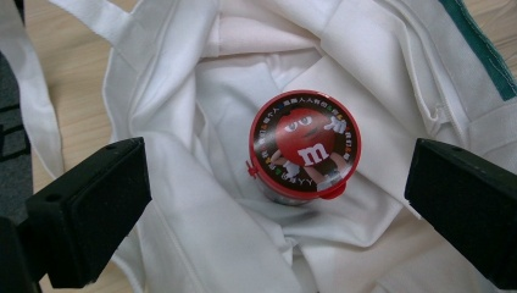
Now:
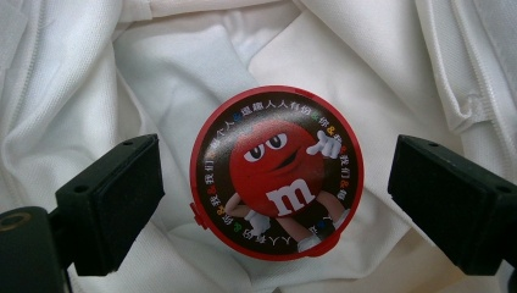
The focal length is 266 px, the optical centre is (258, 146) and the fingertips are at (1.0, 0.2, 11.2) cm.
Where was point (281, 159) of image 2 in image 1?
[308, 131]
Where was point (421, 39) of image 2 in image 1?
[406, 74]
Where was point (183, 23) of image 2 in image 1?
[237, 61]
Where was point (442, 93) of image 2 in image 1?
[419, 106]
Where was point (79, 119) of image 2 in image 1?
[170, 112]
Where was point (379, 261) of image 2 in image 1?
[379, 234]
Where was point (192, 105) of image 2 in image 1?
[239, 116]
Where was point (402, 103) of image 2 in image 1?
[396, 119]
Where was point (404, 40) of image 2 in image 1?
[395, 75]
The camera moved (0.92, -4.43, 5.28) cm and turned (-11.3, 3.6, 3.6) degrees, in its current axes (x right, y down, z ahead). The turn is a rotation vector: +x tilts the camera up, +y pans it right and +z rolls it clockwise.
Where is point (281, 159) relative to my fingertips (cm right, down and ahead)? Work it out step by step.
Match in image 1: (308, 131)
Lens distortion: small
Corrected for the turn = (308, 131) rotated by (11.3, -3.6, -3.6) degrees = (289, 75)
Disparity in y = 75 - 159 = -84 px
Pixels from centre = 75 - 146 = -71 px
Depth = (focal length * move down - pixels from centre * move ahead) / disparity = (266 * (-4.43) - (-71) * 5.28) / (-84) = (-1178.38 - (-374.88)) / (-84) = -803.5 / (-84) = 9.6 cm
Right of the camera = (x - centre x) * depth / focal length = (281 - 258) * 9.6 / 266 = 0.8 cm
Down from the camera = (y - centre y) * depth / focal length = (159 - 146) * 9.6 / 266 = 0.5 cm
From the fingertips = (right, down, depth) - fingertips = (0.8, 0.5, 9.6) - (1.0, 0.2, 11.2) = (-0.2, 0.3, -1.6) cm
Between the fingers? yes
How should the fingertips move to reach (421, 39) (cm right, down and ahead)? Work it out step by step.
Match in image 1: (406, 74)
Lens distortion: small
Corrected for the turn = (406, 74) rotated by (11.3, -3.6, -3.6) degrees = (389, 8)
Disparity in x = 389 - 421 = -32 px
Pixels from centre = 389 - 258 = 131 px
Depth = (focal length * move right - pixels from centre * move ahead) / disparity = (266 * 0.92 - 131 * 5.28) / (-32) = (244.72 - 691.68) / (-32) = -446.96 / (-32) = 14.0 cm
Right of the camera = (x - centre x) * depth / focal length = (421 - 258) * 14.0 / 266 = 8.6 cm
Down from the camera = (y - centre y) * depth / focal length = (39 - 146) * 14.0 / 266 = -5.6 cm
From the fingertips = (right, down, depth) - fingertips = (8.6, -5.6, 14.0) - (1.0, 0.2, 11.2) = (7.6, -5.8, 2.8) cm
Between the fingers? no
